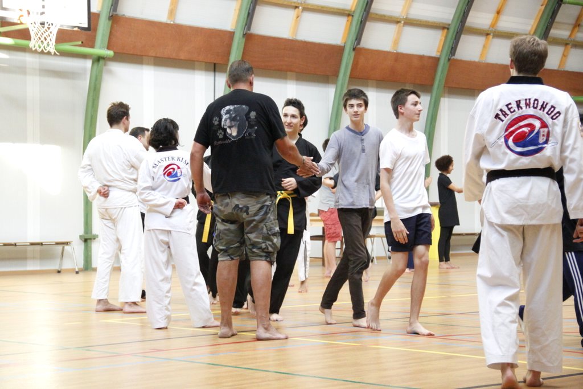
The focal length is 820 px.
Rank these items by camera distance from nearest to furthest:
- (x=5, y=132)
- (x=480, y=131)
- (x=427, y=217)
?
(x=480, y=131) → (x=427, y=217) → (x=5, y=132)

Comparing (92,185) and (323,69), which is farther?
(323,69)

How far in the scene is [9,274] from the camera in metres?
12.5

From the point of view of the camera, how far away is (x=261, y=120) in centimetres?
510

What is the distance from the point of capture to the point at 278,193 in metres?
6.10

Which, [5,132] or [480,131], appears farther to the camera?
[5,132]

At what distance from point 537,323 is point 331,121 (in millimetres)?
12259

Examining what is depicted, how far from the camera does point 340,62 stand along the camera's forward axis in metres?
15.7

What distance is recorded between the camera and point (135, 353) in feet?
15.2

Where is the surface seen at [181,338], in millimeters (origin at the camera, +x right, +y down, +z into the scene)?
(-706, 928, 5281)

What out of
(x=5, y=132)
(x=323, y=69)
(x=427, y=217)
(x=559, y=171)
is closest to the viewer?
(x=559, y=171)

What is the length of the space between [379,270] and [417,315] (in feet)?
25.3

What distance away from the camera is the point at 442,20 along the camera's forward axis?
16.8 meters

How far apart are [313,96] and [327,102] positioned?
324 mm

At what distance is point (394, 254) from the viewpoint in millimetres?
5469

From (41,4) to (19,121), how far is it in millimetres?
2135

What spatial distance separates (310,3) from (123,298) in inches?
368

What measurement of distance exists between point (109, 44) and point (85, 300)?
613 centimetres

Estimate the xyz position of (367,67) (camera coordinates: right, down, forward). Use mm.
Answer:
(1484, -2479, 16016)

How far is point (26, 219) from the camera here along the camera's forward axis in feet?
41.8

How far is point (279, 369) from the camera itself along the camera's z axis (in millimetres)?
4027

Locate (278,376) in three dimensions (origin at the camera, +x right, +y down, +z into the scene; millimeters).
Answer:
(-60, 851, 3830)

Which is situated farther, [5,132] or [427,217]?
[5,132]
